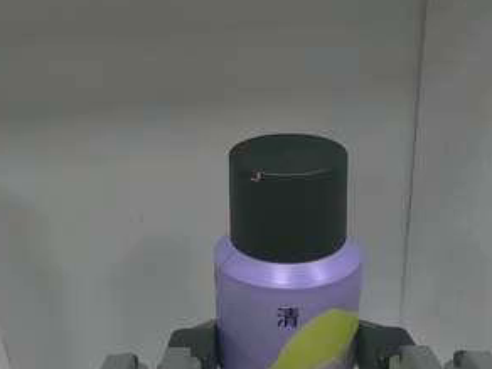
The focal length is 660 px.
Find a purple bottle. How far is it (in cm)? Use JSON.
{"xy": [287, 262], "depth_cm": 18.1}
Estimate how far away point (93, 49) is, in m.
0.24
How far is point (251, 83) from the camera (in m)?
0.26
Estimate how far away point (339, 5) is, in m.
0.26
